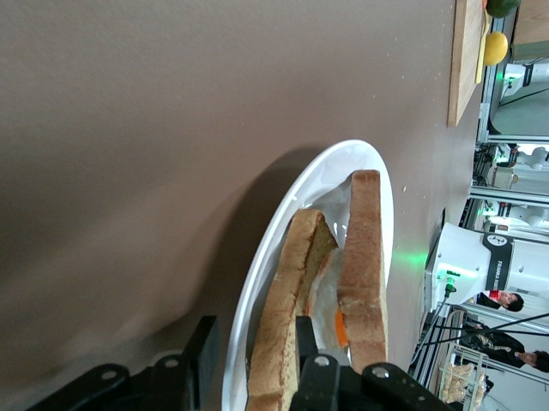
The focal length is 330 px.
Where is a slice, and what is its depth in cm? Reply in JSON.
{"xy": [361, 288], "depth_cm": 15.1}
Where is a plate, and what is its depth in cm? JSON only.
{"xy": [322, 186], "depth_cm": 21.5}
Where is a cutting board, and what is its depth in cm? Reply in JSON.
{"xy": [467, 23], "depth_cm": 60.5}
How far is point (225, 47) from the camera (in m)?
0.15
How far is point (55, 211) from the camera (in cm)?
10.2
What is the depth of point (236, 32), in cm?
15.3
